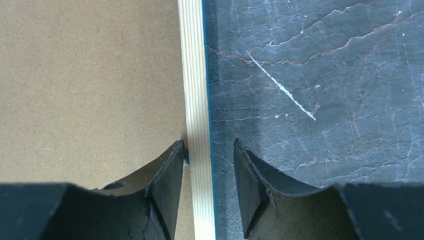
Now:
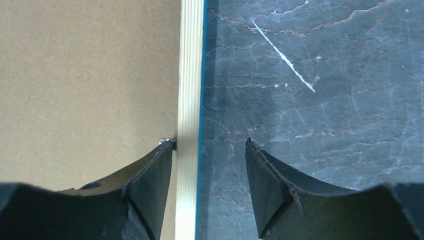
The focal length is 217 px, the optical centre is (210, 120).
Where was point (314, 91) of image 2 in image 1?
[315, 119]
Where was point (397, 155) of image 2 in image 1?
[403, 177]
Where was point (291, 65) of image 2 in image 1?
[290, 95]
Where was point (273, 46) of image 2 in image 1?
[270, 77]
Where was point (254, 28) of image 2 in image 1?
[251, 61]
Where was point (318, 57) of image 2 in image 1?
[317, 86]
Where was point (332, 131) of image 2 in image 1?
[335, 157]
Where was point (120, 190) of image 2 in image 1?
on the gripper
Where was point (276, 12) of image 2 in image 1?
[272, 43]
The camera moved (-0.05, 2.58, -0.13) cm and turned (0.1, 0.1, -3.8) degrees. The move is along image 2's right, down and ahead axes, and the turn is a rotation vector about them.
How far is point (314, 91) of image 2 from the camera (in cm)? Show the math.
Match in image 1: (315, 119)
Lens distortion: small
Without the rotation = (315, 119) rotated by (-0.1, -0.1, 3.8) degrees = (314, 126)
Parallax in y = 126 - 91 = 35 px
Pixels from centre = 126 - 120 = 6 px
Depth = (focal length * move down - pixels from centre * move ahead) / parallax = (217 * 2.58 - 6 * (-0.13)) / 35 = (559.86 - (-0.78)) / 35 = 560.64 / 35 = 16.0 cm
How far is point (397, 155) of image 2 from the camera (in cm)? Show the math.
Match in image 1: (403, 177)
Lens distortion: small
Without the rotation = (403, 177) rotated by (-0.1, -0.1, 3.8) degrees = (398, 190)
Parallax in y = 190 - 155 = 35 px
Pixels from centre = 190 - 120 = 70 px
Depth = (focal length * move down - pixels from centre * move ahead) / parallax = (217 * 2.58 - 70 * (-0.13)) / 35 = (559.86 - (-9.1)) / 35 = 568.96 / 35 = 16.3 cm
